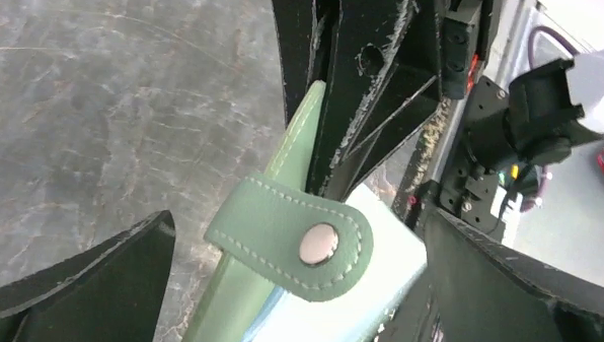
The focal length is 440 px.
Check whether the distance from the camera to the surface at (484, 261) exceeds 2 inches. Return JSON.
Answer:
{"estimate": true}
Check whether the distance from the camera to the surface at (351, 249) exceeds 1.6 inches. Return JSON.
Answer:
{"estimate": true}
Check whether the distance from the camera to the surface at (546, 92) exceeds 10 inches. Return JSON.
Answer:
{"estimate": true}
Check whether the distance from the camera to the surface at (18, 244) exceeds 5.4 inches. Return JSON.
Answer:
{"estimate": true}
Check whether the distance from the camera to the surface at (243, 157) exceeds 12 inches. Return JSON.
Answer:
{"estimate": true}
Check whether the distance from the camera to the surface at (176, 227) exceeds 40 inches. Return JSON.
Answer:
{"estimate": false}
